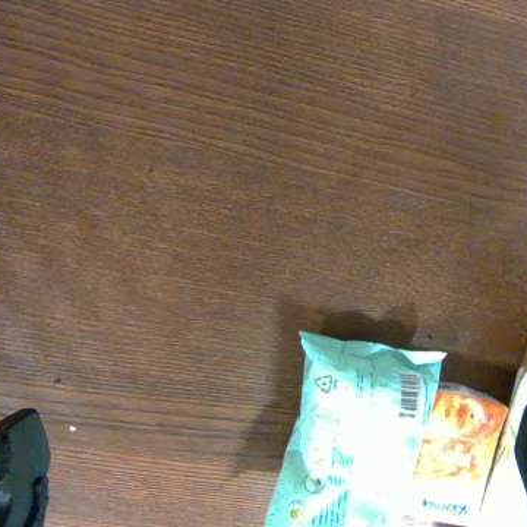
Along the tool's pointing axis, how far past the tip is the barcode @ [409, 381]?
That'd be 12.9 centimetres.
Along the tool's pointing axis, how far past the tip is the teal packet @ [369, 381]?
That'd be 12.5 centimetres.
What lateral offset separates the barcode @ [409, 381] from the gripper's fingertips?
That's 6.6 centimetres right.
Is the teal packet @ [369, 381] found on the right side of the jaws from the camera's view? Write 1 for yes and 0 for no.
1
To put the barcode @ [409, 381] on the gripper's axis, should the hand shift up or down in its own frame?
In the end effector's frame, pointing straight at the barcode @ [409, 381] requires the gripper to move down.
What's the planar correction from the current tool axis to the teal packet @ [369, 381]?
It's 4.4 centimetres right and 9.1 centimetres down in the gripper's frame.
